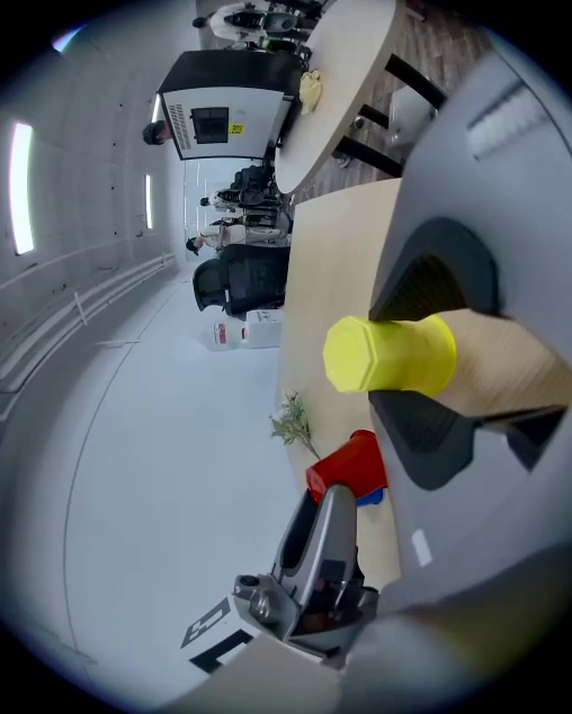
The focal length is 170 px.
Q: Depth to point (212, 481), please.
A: Approx. 73.6 centimeters
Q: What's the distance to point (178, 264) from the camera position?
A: Approx. 412.4 centimeters
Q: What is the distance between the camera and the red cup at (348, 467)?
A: Approx. 13.5 centimeters
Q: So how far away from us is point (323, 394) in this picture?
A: Approx. 39.3 centimeters
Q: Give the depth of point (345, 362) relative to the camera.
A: Approx. 10.9 centimeters
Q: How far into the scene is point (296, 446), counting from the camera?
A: Approx. 64.4 centimeters
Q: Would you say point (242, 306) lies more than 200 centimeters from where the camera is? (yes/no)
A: No
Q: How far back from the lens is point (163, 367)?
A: Approx. 134.6 centimeters
